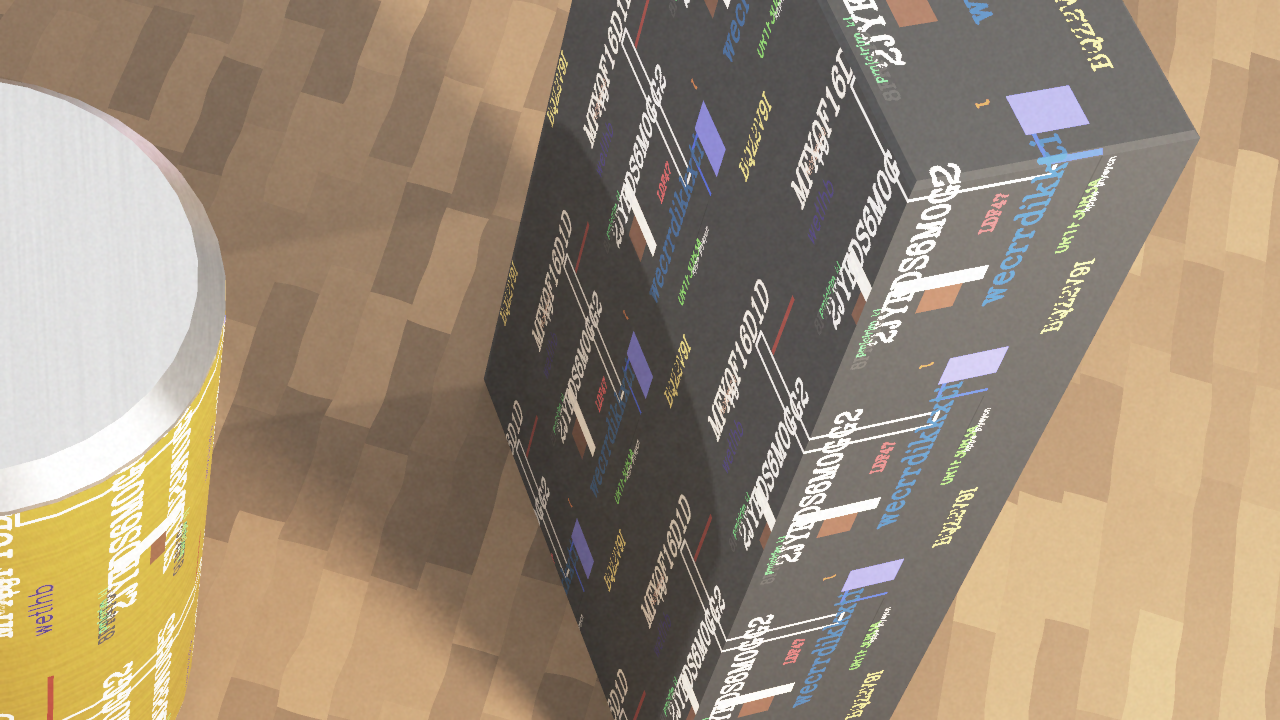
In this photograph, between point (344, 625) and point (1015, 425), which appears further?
point (344, 625)

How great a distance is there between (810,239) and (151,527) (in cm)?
10.2

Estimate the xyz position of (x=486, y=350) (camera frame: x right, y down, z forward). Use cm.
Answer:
(-2.8, -0.2, 52.2)

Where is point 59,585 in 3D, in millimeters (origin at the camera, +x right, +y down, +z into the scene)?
(-79, 31, 385)

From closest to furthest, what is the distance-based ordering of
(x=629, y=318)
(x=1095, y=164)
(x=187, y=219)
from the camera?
1. (x=1095, y=164)
2. (x=187, y=219)
3. (x=629, y=318)

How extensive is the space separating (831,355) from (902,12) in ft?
0.15

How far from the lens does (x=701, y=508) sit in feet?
1.38

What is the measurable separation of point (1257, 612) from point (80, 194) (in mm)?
241

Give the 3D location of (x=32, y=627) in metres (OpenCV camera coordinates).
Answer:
(-0.084, 0.037, 0.391)

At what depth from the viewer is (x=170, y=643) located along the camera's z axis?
1.418 feet

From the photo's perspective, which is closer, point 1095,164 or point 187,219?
point 1095,164

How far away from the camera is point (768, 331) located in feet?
1.26

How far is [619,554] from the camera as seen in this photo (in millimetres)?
462

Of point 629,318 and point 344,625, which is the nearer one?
point 629,318

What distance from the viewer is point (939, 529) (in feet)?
1.36

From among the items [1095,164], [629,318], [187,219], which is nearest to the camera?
[1095,164]

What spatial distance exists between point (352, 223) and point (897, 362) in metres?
0.19

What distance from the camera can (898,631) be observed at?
442 mm

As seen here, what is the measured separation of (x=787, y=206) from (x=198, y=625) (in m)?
0.16

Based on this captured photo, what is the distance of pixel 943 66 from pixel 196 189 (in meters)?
0.22

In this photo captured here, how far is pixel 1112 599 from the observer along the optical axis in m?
0.52

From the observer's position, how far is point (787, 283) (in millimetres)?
374

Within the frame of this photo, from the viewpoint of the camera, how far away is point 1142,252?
56.3 cm
